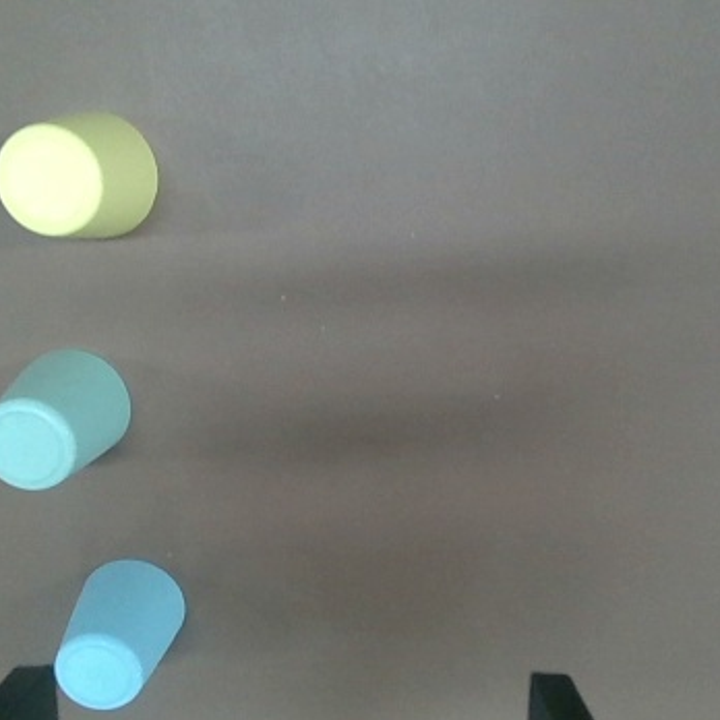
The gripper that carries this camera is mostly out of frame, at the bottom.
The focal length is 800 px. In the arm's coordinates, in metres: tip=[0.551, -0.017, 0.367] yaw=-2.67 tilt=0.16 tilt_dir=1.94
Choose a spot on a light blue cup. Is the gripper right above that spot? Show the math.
Light blue cup: pixel (65, 410)
Going straight down, the gripper lands at: (339, 335)
Error right in the image ≈ -0.156 m
Error up in the image ≈ -0.028 m
Image right, in the arm's axes = (cos(yaw), sin(yaw)) = (cos(-2.67), sin(-2.67)) = (-0.891, -0.454)
Image up, in the arm's axes = (-sin(yaw), cos(yaw)) = (0.454, -0.891)
Move = error right * image right + error up * image up = -0.156 * (-0.891, -0.454) + (-0.028) * (0.454, -0.891) = (0.126, 0.096) m
New position = tip + move = (0.551, -0.017) + (0.126, 0.096) = (0.677, 0.079) m
Length of the move = sqrt(0.126^2 + 0.096^2) = 0.158 m
Lined up (within 0.02 m)? 0.158 >= 0.02, so no
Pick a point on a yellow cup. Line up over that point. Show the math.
Yellow cup: pixel (73, 176)
Going straight down, the gripper lands at: (339, 335)
Error right in the image ≈ -0.135 m
Error up in the image ≈ 0.101 m
Image right, in the arm's axes = (cos(yaw), sin(yaw)) = (cos(-2.67), sin(-2.67)) = (-0.891, -0.454)
Image up, in the arm's axes = (-sin(yaw), cos(yaw)) = (0.454, -0.891)
Move = error right * image right + error up * image up = -0.135 * (-0.891, -0.454) + 0.101 * (0.454, -0.891) = (0.166, -0.029) m
New position = tip + move = (0.551, -0.017) + (0.166, -0.029) = (0.717, -0.046) m
Length of the move = sqrt(0.166^2 + (-0.029)^2) = 0.169 m
Lined up before moving (within 0.02 m)? 0.169 >= 0.02, so no
